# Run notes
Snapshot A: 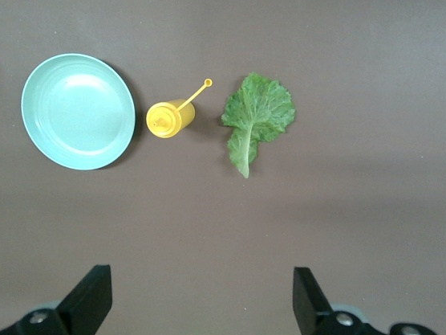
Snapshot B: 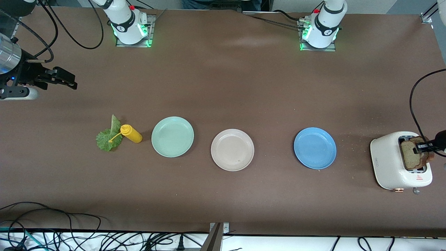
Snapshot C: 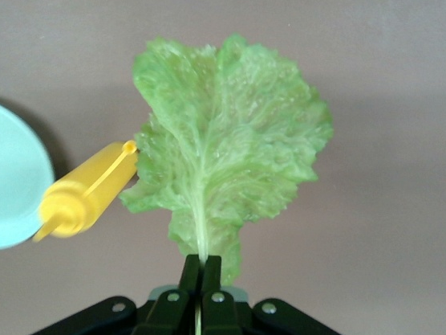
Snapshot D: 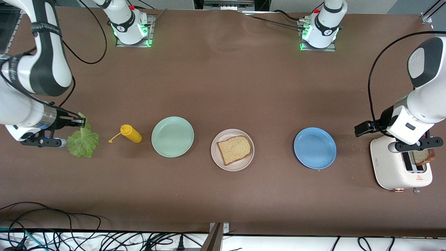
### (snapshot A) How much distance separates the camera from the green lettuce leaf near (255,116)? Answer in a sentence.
The range from the camera to the green lettuce leaf near (255,116) is 52.3 cm.

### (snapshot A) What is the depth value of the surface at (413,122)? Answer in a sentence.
Along the camera's viewing axis, the surface at (413,122) is 53.4 cm out.

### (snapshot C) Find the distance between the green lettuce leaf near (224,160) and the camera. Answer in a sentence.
The estimated depth of the green lettuce leaf near (224,160) from the camera is 18.3 cm.

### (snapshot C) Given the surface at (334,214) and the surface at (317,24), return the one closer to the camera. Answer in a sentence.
Comparing the surface at (334,214) and the surface at (317,24), the smaller distance from the camera belongs to the surface at (317,24).

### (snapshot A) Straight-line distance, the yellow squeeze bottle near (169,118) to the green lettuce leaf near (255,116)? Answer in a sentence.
The Euclidean distance from the yellow squeeze bottle near (169,118) to the green lettuce leaf near (255,116) measures 17.8 cm.

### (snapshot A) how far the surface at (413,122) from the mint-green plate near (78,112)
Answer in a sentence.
The 3D distance between the surface at (413,122) and the mint-green plate near (78,112) comes to 59.1 cm.

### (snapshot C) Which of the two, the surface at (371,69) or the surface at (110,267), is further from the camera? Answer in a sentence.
Ranking the surface at (371,69) and the surface at (110,267) by depth, the farther comes out as the surface at (110,267).

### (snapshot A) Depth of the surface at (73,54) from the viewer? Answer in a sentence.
Along the camera's viewing axis, the surface at (73,54) is 50.5 cm out.

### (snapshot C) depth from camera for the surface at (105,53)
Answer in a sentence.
The depth at the surface at (105,53) is 35.0 cm.

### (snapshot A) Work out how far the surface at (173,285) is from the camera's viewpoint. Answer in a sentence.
From the lens, the surface at (173,285) is about 63.6 cm away.

